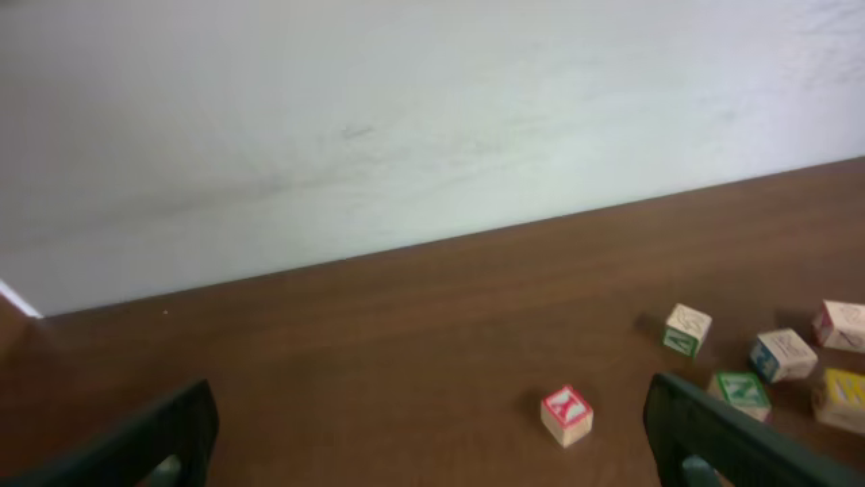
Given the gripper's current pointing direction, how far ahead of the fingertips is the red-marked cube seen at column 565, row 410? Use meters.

0.19 m

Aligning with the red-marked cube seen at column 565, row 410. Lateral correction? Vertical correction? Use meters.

0.11 m right / 0.21 m down

